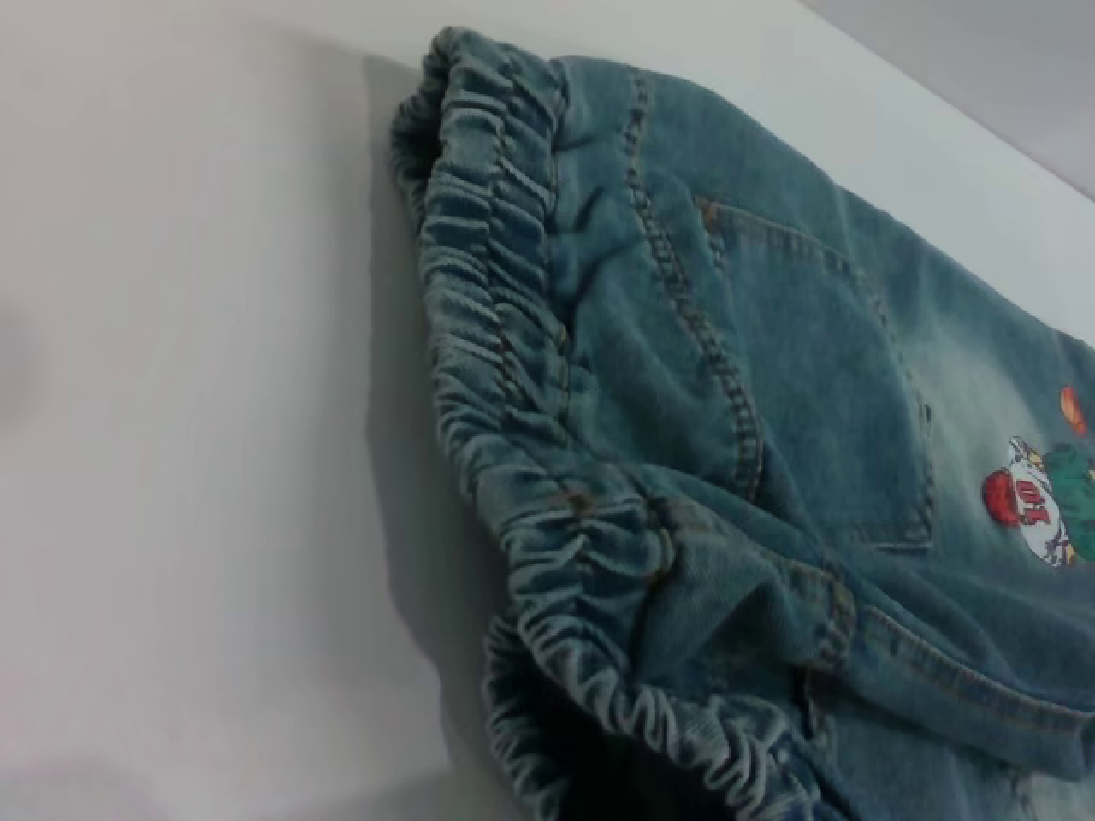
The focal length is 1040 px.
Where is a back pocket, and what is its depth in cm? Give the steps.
Location: (846, 419)
Edges: (791, 229), (880, 546)
Apparent size = √((880 − 791)² + (546 − 229)²) = 329 px
Actual size ≈ 12.4 cm
Distance from the camera = focal length × actual size / apparent size = 1040 × 12.4 / 329 = 39.2 cm
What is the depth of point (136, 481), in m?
0.206
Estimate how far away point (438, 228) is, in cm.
26.5
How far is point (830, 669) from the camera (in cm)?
29.1
